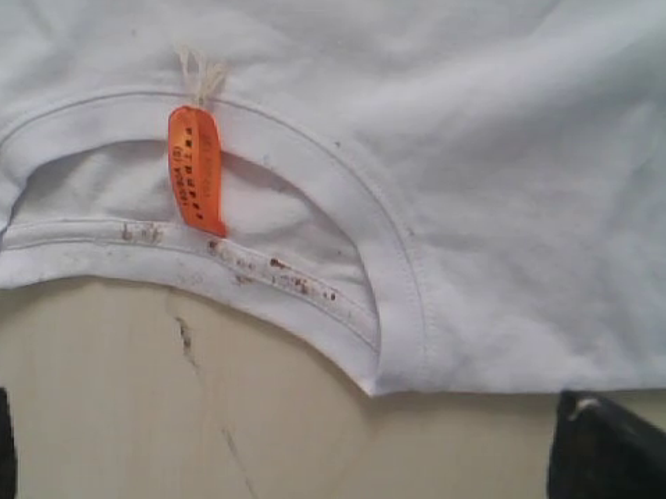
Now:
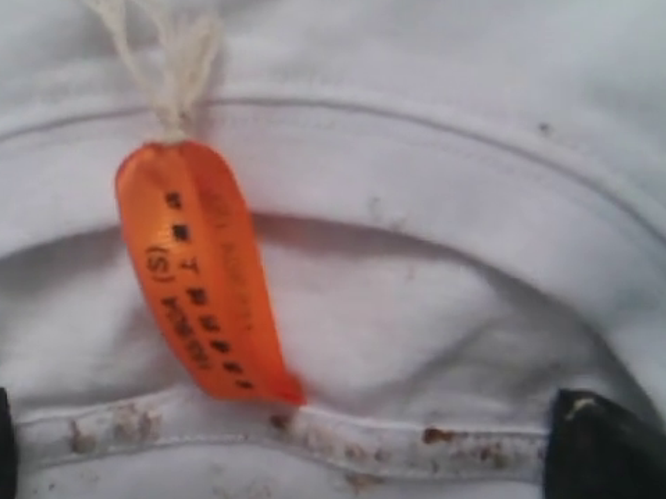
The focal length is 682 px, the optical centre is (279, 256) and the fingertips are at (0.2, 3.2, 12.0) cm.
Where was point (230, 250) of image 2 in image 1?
[208, 161]
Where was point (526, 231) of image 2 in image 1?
[323, 185]
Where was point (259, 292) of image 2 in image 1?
[216, 182]
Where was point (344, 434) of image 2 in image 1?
[238, 253]
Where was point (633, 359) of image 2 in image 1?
[364, 259]
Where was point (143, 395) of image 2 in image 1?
[158, 221]
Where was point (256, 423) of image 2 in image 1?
[202, 244]
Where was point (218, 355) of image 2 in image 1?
[191, 198]
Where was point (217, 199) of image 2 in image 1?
[208, 138]
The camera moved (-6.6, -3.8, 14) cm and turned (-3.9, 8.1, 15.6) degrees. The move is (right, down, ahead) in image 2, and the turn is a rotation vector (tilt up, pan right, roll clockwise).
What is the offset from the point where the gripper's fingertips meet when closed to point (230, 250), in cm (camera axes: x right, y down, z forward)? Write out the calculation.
Same point in image 1: (208, 161)
Lens distortion: small
With the camera's turn undone = (208, 161) rotated by (3.9, -8.1, -15.6) degrees = (78, 147)
Parallax in x = 78 - 230 = -152 px
Pixels from centre = 78 - 279 = -201 px
Depth = (focal length × move right - pixels from centre × move ahead) / parallax = (682 × (-6.6) - (-201) × 14) / (-152) = (-4501.2 - (-2814)) / (-152) = -1687.2 / (-152) = 11.1 cm
Right of the camera = (x - centre x) × depth / focal length = (230 - 279) × 11.1 / 682 = -0.8 cm
Down from the camera = (y - centre y) × depth / focal length = (250 - 256) × 11.1 / 682 = -0.1 cm
Offset = (right, down, depth) - fingertips = (-0.8, -0.1, 11.1) - (0.2, 3.2, 12.0) = (-1.0, -3.3, -0.9) cm
Between the fingers? no
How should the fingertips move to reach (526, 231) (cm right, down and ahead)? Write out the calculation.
Same point in image 1: (323, 185)
Lens distortion: small
With the camera's turn undone = (323, 185) rotated by (3.9, -8.1, -15.6) degrees = (200, 142)
Parallax in x = 200 - 526 = -326 px
Pixels from centre = 200 - 279 = -79 px
Depth = (focal length × move right - pixels from centre × move ahead) / parallax = (682 × (-6.6) - (-79) × 14) / (-326) = (-4501.2 - (-1106)) / (-326) = -3395.2 / (-326) = 10.4 cm
Right of the camera = (x - centre x) × depth / focal length = (526 - 279) × 10.4 / 682 = 3.8 cm
Down from the camera = (y - centre y) × depth / focal length = (231 - 256) × 10.4 / 682 = -0.4 cm
Offset = (right, down, depth) - fingertips = (3.8, -0.4, 10.4) - (0.2, 3.2, 12.0) = (3.6, -3.6, -1.6) cm
Between the fingers? no
